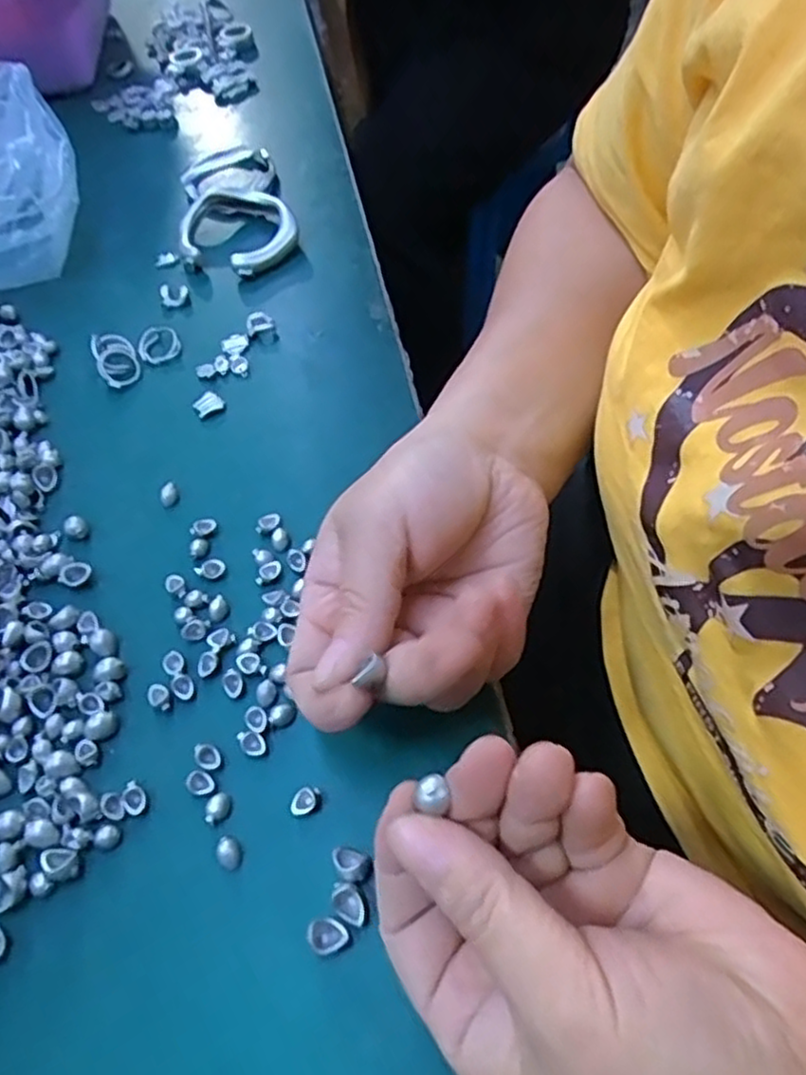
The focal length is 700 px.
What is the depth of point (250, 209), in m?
0.406
